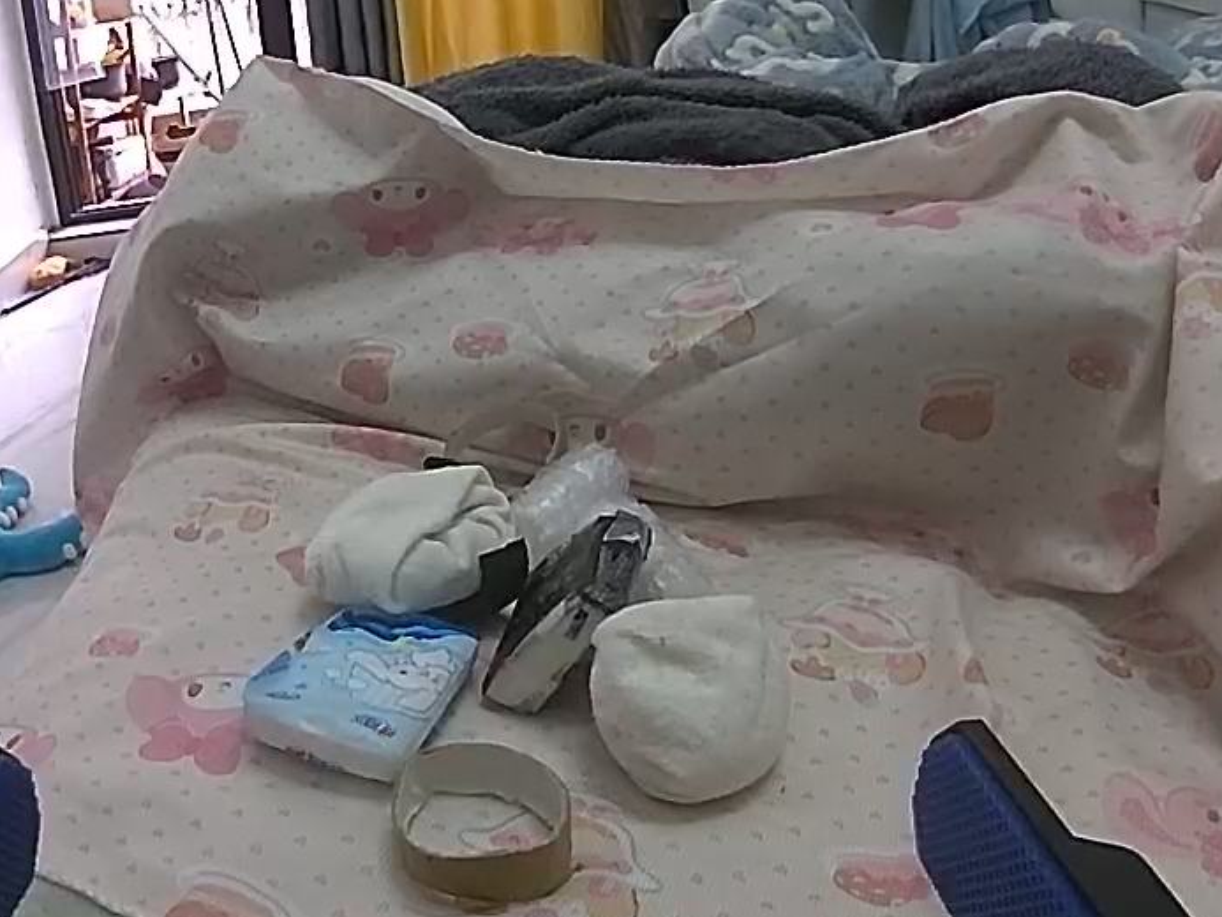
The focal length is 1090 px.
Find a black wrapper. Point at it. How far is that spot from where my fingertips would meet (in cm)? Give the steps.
Where the fingertips would meet: pixel (482, 724), depth ≈ 12.9 cm
Black wrapper: pixel (568, 612), depth ≈ 32.8 cm
Ahead = object depth - fingertip depth = 32.8 - 12.9 = 19.9 cm
Right of the fingertips ≈ 2.8 cm
Down from the fingertips ≈ 2.1 cm
Total distance = √(ahead² + right² + down²) = √(19.9² + 2.8² + 2.1²) = 20.2 cm
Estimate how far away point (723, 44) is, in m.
0.846
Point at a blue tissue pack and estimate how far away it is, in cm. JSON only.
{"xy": [358, 688], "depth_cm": 33.4}
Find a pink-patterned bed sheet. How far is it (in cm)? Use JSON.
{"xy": [827, 914], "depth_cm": 26.3}
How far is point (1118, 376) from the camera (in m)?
0.367
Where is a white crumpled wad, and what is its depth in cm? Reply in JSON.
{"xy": [417, 554], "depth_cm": 37.1}
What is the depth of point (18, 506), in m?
1.395
